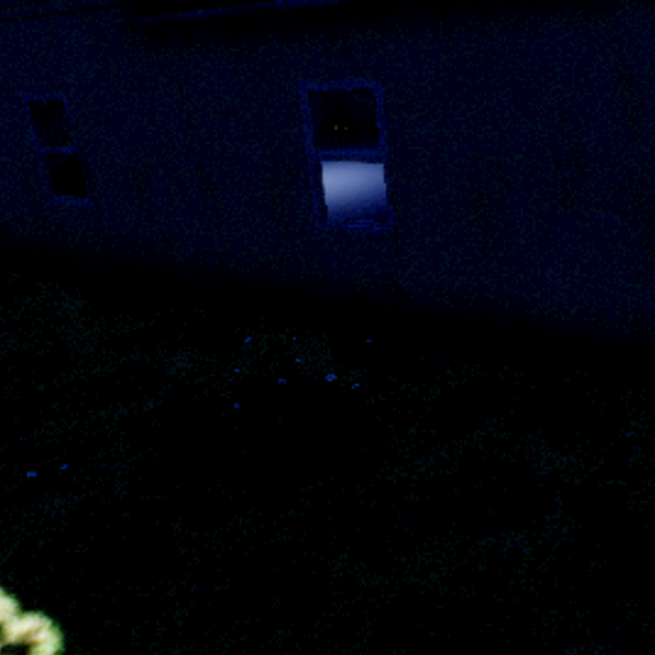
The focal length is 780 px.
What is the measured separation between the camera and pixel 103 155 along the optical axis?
10.5 m

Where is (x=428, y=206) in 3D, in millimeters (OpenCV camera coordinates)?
(1011, -1218, 7908)

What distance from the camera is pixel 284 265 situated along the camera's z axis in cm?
938

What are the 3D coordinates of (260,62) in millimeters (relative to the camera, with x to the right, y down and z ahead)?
(-728, -2846, 8420)

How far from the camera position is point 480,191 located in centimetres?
752

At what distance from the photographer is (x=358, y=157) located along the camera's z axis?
8162mm

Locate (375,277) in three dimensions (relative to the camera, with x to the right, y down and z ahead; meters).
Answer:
(0.52, -0.56, 8.66)

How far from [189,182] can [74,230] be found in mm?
2788

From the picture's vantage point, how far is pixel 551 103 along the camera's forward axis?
681 cm

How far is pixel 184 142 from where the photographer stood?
9.56 m

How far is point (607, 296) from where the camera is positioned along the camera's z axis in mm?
7192

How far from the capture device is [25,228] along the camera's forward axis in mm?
12372

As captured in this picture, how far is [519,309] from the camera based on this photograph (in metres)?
7.77

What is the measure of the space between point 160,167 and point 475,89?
177 inches
